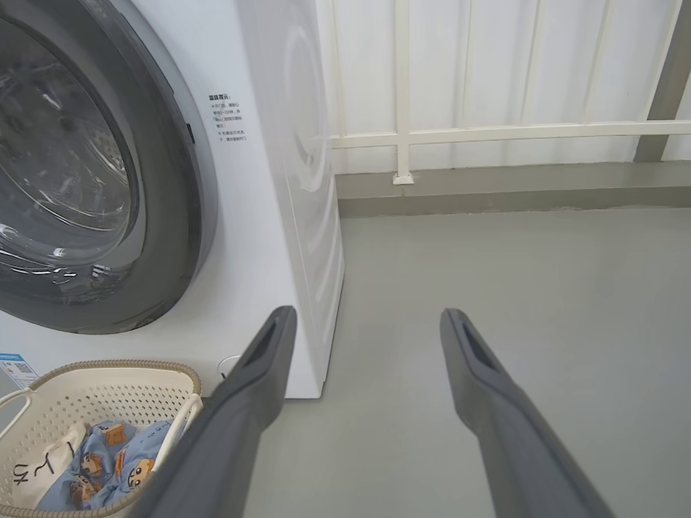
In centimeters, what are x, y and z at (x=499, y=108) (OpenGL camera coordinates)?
(47.5, 46.6, -111.0)

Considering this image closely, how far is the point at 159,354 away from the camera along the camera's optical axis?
0.579 metres

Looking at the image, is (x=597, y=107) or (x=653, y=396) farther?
(x=597, y=107)

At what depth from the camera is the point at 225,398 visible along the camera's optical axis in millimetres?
74

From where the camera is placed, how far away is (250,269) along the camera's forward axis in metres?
0.468

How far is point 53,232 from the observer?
51.8 centimetres

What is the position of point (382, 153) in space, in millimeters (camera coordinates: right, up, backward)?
(123, 360, -1235)

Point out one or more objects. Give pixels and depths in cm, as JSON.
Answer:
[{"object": "small dark notch", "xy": [188, 132], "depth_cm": 34.8}]

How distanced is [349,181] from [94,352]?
0.902m

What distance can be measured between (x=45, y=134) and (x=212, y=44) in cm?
28.1

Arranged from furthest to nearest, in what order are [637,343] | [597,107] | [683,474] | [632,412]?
[597,107] > [637,343] > [632,412] > [683,474]

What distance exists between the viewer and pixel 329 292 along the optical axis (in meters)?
0.712

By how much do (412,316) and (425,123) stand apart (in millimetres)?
687

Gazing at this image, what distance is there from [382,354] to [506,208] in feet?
2.313

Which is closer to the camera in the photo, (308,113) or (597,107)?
(308,113)

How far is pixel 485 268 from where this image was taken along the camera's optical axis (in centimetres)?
89.6

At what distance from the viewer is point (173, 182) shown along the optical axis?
36.2cm

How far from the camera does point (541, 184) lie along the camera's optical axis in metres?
1.124
